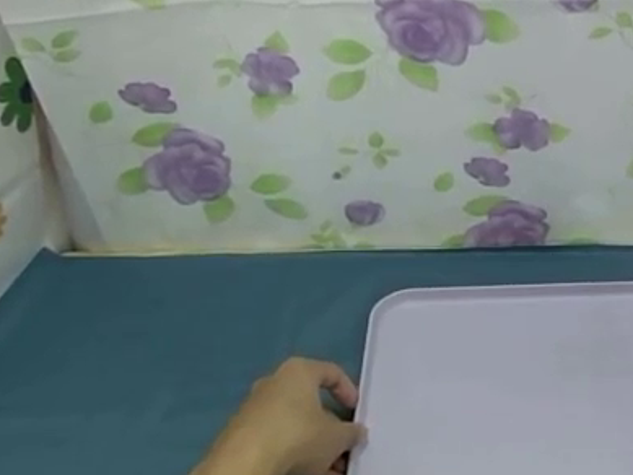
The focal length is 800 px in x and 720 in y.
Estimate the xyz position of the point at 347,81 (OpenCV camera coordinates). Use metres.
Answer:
(0.023, -0.138, 0.638)

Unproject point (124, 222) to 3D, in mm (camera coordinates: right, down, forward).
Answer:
(-167, -18, 773)

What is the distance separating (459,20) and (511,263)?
0.263 m

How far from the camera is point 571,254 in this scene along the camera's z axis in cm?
72.3

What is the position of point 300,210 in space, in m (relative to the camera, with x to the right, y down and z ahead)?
(-0.013, -0.028, 0.744)

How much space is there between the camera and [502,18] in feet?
1.883

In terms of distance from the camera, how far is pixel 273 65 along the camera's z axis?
2.090 ft

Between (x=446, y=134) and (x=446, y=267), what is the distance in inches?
5.68

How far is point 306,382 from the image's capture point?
0.528m

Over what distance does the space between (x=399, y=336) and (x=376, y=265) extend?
11.5cm

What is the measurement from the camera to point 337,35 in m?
0.612

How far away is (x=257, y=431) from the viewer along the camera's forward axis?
0.476m

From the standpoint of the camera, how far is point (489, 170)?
0.682 metres

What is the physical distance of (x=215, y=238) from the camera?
782 millimetres

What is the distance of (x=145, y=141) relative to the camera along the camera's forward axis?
71.3cm
